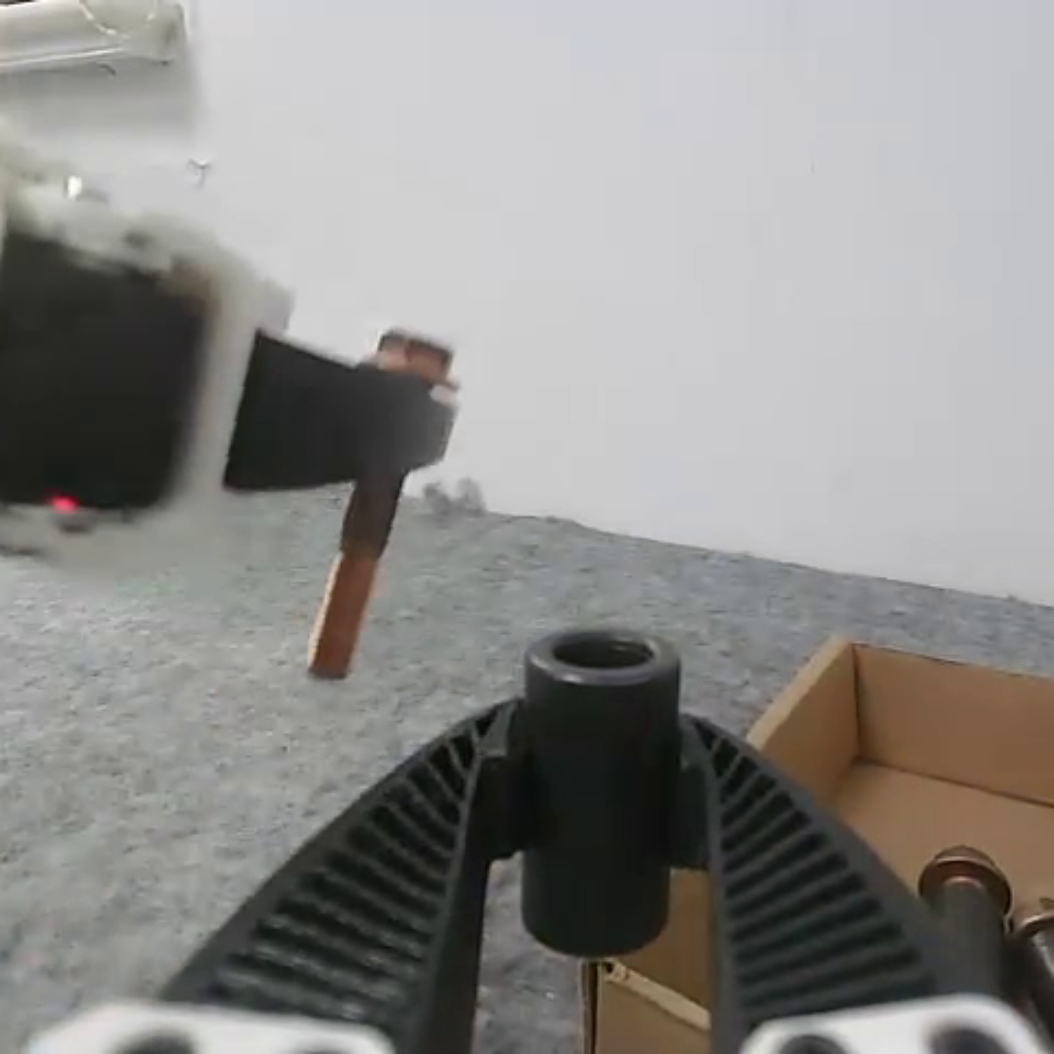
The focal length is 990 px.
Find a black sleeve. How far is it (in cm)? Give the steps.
Location: (600, 815)
Opposite edges: (602, 628), (607, 955)
Apparent span = sqrt((607 - 602)^2 + (955 - 628)^2) = 327 px
Actual span ≈ 3.8 cm
Depth = focal length * actual span / apparent span = 990 * 3.8 / 327 = 11.5 cm
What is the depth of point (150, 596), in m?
0.432
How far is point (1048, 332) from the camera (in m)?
0.386
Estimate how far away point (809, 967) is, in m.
0.080
